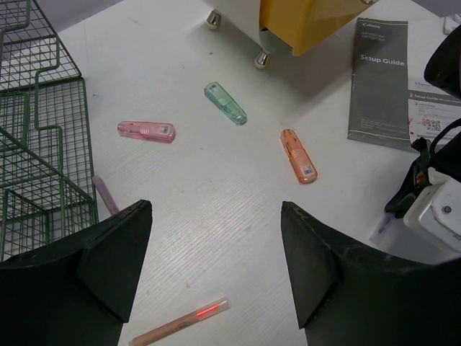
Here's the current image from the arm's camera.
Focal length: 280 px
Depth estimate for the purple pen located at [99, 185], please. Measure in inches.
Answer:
15.2 in or so.
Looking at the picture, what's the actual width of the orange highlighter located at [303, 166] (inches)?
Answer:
Maybe 1.0 in.
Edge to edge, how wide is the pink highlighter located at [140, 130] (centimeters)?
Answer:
Close to 2.6 cm.
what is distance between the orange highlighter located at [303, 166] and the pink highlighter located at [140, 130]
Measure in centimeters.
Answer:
Somewhere around 24.1 cm.
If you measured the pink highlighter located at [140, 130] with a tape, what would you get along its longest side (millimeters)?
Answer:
88 mm end to end.
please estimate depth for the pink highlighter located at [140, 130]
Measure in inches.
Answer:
Looks like 16.3 in.
